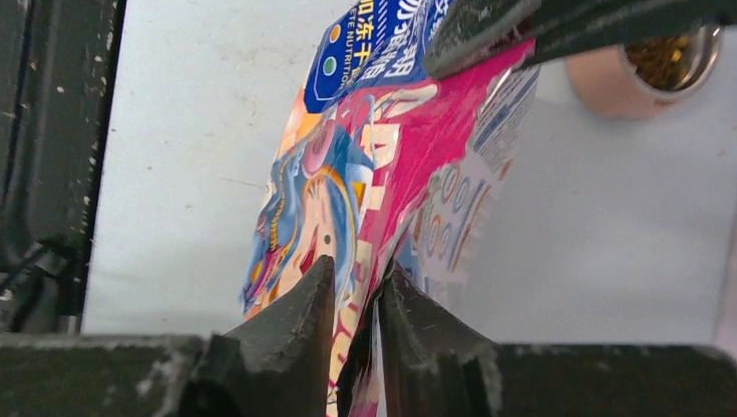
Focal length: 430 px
What is the depth value of the surface at (8, 213) (cm)? Round it. Leave out the unit.
33
Find the distance between the surface at (328, 20) and the surface at (736, 265). I need it in cm. Round it. Leave out the unit.
58
What's the depth of the surface at (122, 313) in this frame (cm)? Round it. Leave out the unit.
36
Estimate the camera's range to the surface at (328, 20). I need it in cm. Round it. Leave out the unit.
40
From where this photo was taken, how far away is the surface at (582, 1) (cm)? Round it. Leave out the unit.
10
Checking: how far is the surface at (713, 327) from my camera right now (cm)? Round it. Leave out the unit.
55
